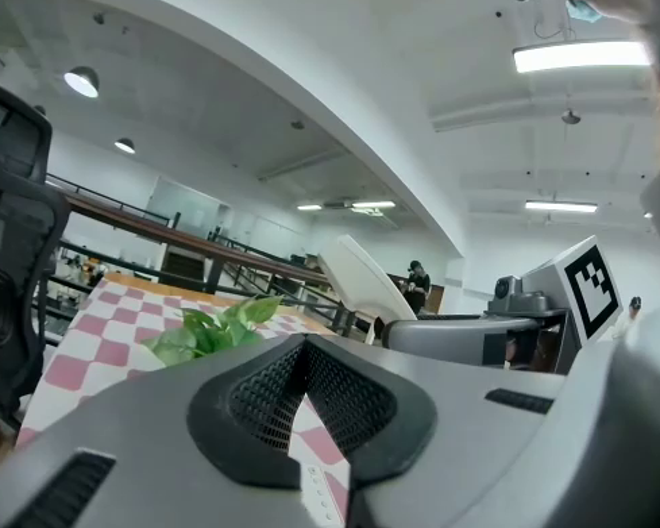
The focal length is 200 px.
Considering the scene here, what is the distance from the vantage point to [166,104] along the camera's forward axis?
2.372 m

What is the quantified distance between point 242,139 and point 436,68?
363.9 centimetres

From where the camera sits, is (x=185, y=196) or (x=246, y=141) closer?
(x=246, y=141)

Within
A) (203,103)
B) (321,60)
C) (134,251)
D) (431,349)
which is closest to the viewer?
(431,349)

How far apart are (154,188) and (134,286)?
16.138ft

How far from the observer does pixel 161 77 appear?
173.9cm

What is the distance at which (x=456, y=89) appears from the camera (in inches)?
70.73

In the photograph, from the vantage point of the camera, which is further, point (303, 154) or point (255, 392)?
point (303, 154)

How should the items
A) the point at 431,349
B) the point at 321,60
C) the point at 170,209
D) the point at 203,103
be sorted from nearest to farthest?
the point at 431,349
the point at 321,60
the point at 203,103
the point at 170,209

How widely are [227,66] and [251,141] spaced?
5.855 ft

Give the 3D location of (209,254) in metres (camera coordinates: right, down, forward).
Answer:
(-0.619, -0.036, 0.948)

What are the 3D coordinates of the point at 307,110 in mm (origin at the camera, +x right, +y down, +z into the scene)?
(-146, -1136, 1246)

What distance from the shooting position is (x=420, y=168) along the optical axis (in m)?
2.333

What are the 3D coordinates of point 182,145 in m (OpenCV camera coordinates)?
(-3.384, -2.692, 3.484)

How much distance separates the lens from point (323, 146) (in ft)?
11.101

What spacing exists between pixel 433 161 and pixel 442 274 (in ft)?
8.781

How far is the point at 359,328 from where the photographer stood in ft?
10.106

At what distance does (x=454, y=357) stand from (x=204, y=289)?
1.149 metres

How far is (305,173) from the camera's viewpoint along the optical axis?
454.0 centimetres

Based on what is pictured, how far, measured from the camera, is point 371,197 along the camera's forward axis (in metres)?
5.057

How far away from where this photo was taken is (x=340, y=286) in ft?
0.472

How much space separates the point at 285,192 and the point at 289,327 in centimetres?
506.7

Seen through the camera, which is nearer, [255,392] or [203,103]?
[255,392]
